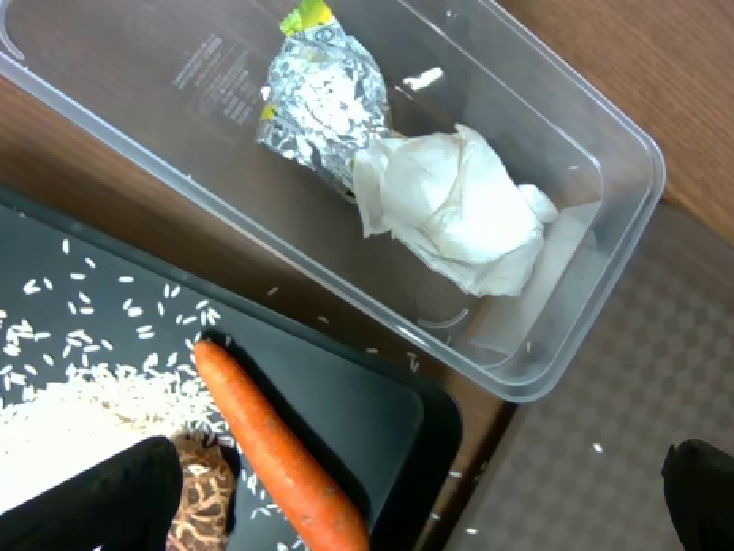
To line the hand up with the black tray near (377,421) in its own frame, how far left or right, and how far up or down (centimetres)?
The gripper should go 2.8cm to the left and 12.3cm down.

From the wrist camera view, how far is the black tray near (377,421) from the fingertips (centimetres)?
Close to 19.9cm.

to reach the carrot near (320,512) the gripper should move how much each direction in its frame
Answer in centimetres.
5.2cm to the left, 13.9cm down and 10.6cm forward.

